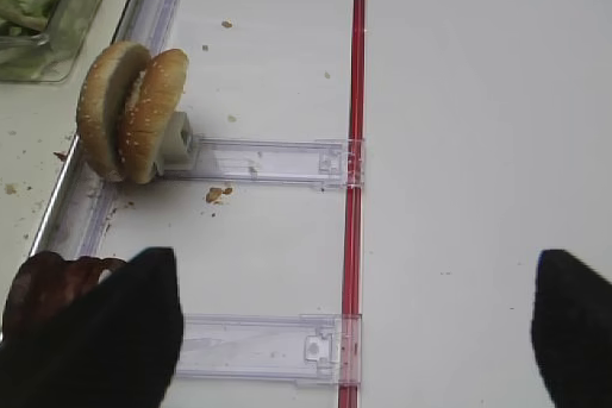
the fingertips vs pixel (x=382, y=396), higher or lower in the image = higher
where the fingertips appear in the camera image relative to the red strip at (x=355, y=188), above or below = below
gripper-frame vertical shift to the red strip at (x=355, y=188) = down 4.2 inches
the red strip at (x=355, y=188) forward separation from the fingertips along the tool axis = 10.1 inches
